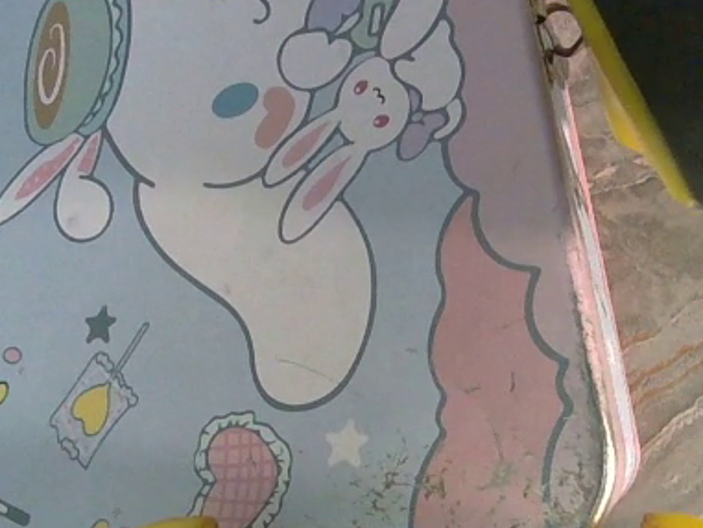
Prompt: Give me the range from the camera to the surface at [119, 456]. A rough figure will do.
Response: About 0.10 metres.

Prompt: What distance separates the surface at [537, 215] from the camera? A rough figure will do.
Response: About 0.09 metres.

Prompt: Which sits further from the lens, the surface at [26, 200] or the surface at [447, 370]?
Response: The surface at [26, 200].

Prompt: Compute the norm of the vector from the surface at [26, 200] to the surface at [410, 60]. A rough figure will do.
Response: About 0.07 metres.

